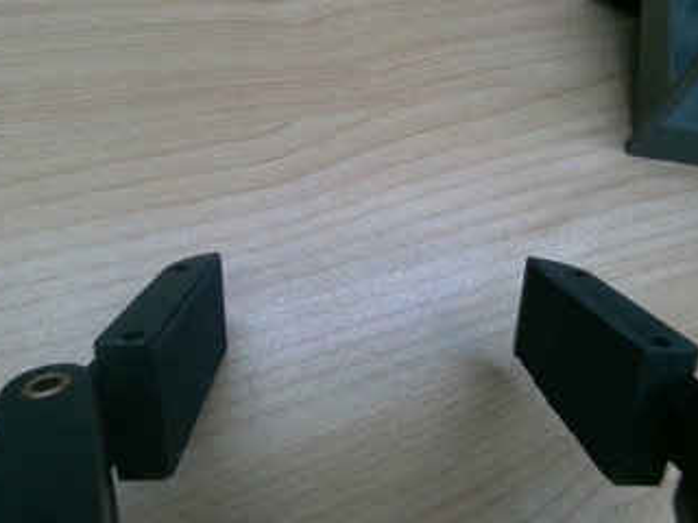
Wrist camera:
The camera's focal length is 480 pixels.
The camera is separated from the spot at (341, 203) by 13.3 centimeters.
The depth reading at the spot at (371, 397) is 10.8 centimeters.
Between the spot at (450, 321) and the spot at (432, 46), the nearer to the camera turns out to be the spot at (450, 321).
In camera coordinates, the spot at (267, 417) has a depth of 10.3 centimeters.
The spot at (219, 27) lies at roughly 16.4 centimeters from the camera.
